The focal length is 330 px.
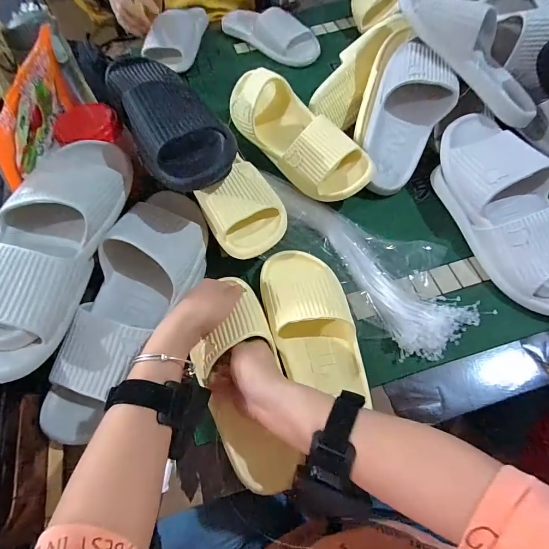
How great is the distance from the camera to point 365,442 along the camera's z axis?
26.9 cm

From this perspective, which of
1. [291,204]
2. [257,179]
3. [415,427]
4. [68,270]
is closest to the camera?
[415,427]

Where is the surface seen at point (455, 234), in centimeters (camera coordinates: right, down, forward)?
(26.9, -6.0, 49.0)

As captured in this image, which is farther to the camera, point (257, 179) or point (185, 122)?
point (257, 179)

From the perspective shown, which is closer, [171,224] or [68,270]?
[68,270]

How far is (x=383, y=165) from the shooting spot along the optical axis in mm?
518

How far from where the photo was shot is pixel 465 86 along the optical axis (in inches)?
19.01

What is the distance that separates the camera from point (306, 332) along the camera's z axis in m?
0.413

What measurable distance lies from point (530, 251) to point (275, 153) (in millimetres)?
377

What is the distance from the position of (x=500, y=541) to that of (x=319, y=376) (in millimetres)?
206

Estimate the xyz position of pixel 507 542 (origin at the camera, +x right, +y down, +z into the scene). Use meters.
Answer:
(0.145, 0.167, 0.206)

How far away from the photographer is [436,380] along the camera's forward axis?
0.401 meters

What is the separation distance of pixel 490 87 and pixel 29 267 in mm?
655

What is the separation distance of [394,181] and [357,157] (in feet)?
0.236

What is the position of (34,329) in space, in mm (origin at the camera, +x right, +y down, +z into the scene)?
(-239, 55, 329)

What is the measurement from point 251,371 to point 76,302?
0.219m

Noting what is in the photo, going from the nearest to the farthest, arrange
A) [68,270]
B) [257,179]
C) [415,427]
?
[415,427] → [68,270] → [257,179]

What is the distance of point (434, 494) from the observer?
0.245 meters

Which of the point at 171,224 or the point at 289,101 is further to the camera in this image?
the point at 289,101

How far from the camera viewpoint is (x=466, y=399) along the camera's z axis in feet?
1.281

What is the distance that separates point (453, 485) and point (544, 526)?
0.171 ft

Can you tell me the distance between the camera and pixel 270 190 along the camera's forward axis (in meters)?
0.461

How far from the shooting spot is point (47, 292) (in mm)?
341
